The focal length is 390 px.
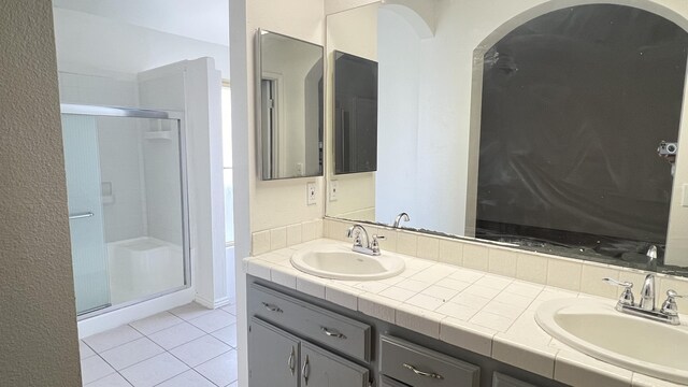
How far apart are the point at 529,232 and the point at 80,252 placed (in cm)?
346

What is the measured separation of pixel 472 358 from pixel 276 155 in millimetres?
1210

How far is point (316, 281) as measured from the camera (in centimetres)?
153

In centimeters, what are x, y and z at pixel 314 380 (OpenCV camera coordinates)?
(-12, 73, 155)

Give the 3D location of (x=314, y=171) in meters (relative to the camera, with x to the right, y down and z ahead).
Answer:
(-0.16, -0.12, 2.09)

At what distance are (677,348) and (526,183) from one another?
0.71m

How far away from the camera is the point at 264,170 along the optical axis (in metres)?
1.85

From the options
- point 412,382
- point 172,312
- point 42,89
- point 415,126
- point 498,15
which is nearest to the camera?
point 42,89

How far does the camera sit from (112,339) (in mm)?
2844

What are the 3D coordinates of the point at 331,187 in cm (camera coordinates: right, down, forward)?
(-7, -3, 221)

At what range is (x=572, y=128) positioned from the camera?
4.85 ft

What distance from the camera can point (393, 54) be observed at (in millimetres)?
1993

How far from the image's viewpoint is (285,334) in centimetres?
164

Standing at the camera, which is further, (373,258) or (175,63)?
(175,63)

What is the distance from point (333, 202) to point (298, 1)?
1046 mm

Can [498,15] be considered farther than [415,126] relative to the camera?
No

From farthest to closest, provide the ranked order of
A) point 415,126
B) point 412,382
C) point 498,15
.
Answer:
point 415,126
point 498,15
point 412,382

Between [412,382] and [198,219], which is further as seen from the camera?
[198,219]

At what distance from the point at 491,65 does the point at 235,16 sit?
44.8 inches

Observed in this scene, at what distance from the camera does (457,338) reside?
3.81ft

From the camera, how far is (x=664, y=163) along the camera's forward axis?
1.32m

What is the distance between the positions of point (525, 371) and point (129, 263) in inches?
137

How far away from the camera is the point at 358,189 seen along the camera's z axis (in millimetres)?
2166
